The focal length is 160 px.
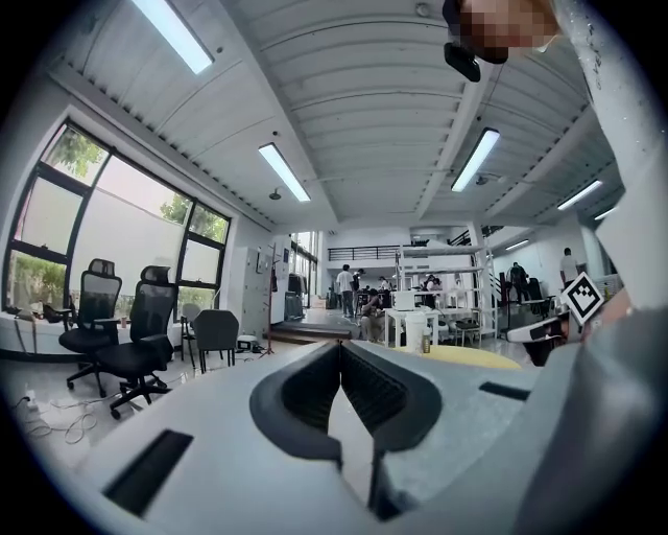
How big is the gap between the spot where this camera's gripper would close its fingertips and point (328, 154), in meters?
2.412

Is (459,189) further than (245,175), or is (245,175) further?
(245,175)

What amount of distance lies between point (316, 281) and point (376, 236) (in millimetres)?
2383

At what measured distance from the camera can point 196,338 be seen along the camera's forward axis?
3.503 ft

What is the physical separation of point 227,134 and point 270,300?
88.91 inches

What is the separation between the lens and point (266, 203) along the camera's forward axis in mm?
3081

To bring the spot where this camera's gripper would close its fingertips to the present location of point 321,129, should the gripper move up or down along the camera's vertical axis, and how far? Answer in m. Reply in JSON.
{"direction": "up", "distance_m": 1.653}

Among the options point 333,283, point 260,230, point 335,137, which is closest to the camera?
point 335,137

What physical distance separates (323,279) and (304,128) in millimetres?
4051

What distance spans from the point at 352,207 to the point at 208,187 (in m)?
2.810

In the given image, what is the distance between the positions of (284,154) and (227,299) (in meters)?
2.699

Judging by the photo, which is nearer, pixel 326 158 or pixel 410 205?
pixel 326 158

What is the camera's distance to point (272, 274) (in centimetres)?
209.3

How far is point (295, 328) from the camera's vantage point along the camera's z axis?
3.253 metres

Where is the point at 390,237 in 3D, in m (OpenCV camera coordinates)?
(1.739, -0.835, 4.829)

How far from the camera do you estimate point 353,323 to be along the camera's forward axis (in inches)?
143.36

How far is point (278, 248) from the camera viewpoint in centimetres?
415.6

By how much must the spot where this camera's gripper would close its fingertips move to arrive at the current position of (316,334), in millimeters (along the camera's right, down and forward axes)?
(-411, 1423, 2989)

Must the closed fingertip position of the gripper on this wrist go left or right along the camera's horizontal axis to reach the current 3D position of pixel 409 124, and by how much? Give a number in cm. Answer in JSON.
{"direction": "right", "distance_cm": 84.8}

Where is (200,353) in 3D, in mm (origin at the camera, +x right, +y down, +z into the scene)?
(-1287, 856, 1105)

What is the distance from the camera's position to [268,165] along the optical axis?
2.051 meters

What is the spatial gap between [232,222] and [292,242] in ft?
6.153

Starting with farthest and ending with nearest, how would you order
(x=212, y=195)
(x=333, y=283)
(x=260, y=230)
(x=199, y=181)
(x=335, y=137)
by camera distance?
(x=333, y=283) → (x=260, y=230) → (x=212, y=195) → (x=199, y=181) → (x=335, y=137)

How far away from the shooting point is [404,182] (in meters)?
2.440

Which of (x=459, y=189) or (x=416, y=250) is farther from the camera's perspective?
(x=416, y=250)

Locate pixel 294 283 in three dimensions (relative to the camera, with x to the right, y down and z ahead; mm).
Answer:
(-1204, 577, 4487)

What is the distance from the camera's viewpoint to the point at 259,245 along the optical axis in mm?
3591
